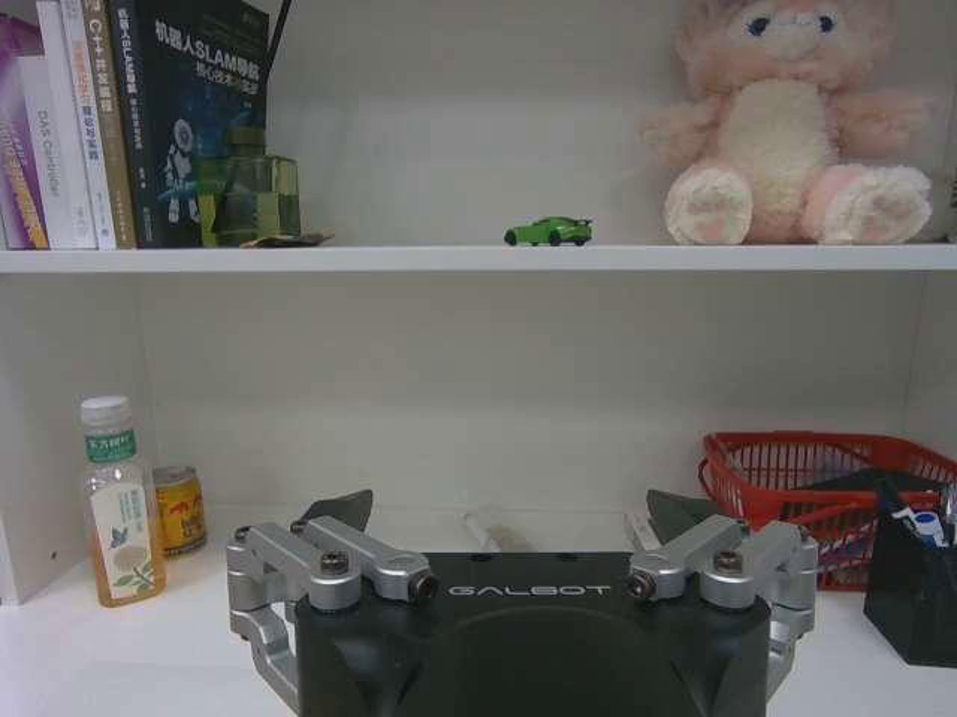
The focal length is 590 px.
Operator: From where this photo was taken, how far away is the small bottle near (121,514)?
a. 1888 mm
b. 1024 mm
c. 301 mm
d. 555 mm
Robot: d.
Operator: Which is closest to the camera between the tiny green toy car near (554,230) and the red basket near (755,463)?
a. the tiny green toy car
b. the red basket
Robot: a.
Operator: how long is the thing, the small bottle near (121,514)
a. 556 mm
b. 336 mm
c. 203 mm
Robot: c.
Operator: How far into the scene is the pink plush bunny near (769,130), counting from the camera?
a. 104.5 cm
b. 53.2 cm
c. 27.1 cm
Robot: b.
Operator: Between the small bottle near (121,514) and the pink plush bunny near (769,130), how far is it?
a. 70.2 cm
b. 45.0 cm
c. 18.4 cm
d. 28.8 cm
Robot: a.
